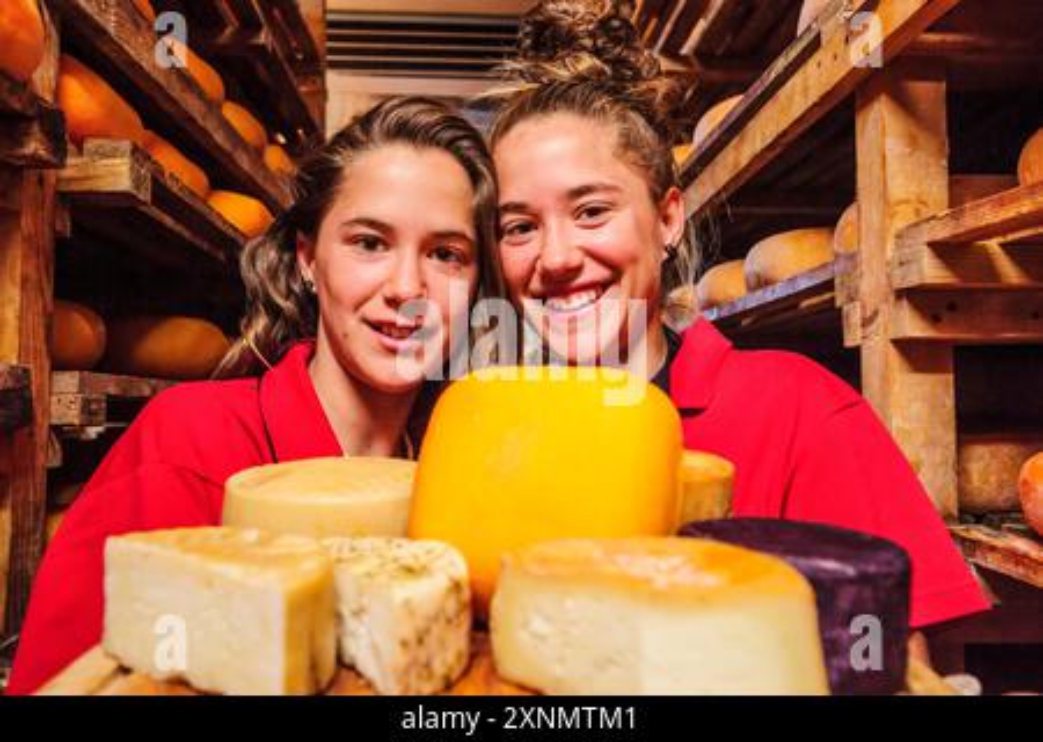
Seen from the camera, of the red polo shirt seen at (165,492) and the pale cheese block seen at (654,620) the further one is the red polo shirt.
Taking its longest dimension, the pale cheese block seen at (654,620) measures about 7.5 inches.
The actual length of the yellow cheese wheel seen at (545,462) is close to 7.2 inches.
